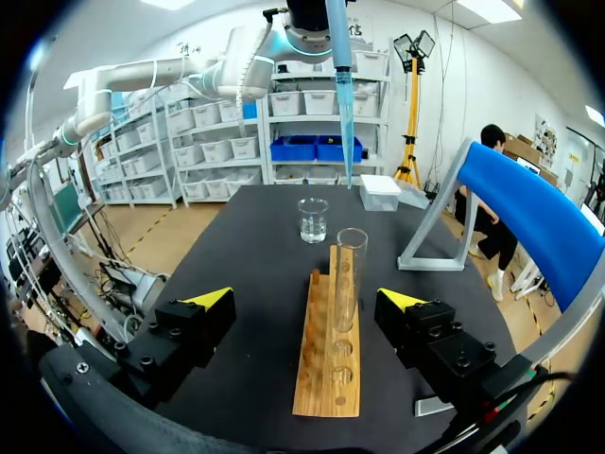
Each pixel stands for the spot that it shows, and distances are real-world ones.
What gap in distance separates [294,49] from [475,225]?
1.636m

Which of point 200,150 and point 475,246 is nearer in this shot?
point 475,246

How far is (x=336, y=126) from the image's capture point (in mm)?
2142

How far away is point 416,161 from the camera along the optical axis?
2.158 meters

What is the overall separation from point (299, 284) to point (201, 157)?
227.4cm

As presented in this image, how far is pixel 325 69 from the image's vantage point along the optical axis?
55.12 inches

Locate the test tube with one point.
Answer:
[350, 274]

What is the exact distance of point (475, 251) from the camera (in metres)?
1.331

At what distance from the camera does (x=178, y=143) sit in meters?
2.167

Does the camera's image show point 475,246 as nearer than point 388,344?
No

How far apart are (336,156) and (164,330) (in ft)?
5.949

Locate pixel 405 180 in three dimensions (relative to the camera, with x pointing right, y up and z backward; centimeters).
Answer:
(91.1, 37.6, -166.4)

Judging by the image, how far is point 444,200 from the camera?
10.73 inches

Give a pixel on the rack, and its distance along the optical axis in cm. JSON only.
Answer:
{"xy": [333, 359], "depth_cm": 15.8}

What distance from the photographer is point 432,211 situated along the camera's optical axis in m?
0.296

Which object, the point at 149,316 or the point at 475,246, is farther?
the point at 475,246

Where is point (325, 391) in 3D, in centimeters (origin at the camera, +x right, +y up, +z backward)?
(1.7, -15.3, -13.0)

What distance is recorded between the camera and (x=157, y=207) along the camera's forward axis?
2.319 meters

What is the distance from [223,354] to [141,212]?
122.84 inches
